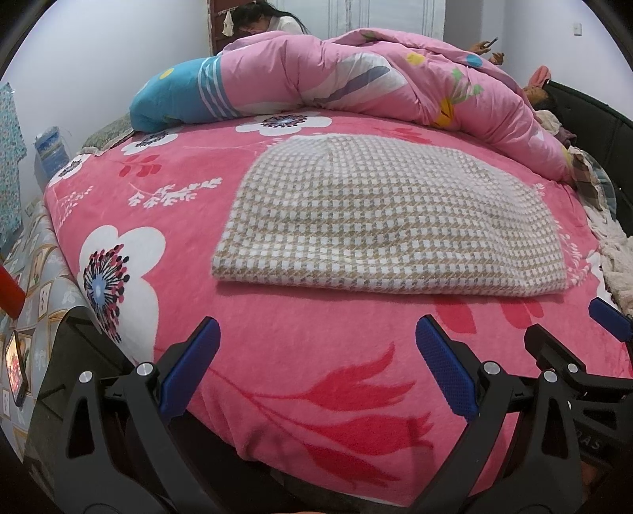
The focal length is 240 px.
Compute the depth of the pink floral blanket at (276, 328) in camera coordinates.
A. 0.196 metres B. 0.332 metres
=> A
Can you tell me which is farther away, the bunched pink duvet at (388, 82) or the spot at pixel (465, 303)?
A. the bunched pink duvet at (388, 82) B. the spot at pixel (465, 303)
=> A
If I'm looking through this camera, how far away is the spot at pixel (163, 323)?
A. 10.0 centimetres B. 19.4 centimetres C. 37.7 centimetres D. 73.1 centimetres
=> B
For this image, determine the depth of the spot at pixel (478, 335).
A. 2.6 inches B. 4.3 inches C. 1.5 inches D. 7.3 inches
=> D
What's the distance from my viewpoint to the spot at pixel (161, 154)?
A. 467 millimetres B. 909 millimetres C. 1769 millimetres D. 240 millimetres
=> A
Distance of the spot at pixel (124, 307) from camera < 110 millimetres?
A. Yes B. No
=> B
